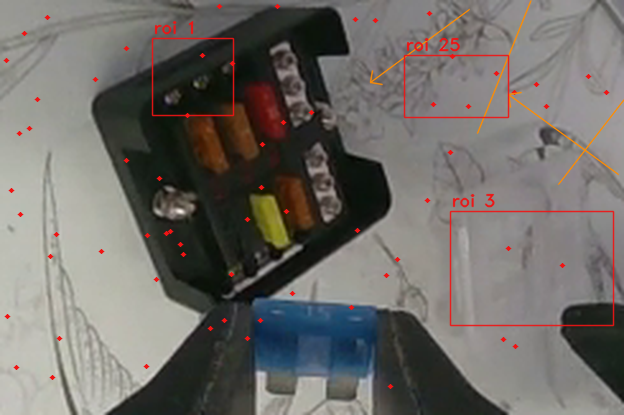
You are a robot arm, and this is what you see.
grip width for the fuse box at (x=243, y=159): 3.3 inches
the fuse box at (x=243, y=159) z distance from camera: 13.3 inches
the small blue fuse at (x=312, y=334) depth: 5.7 inches
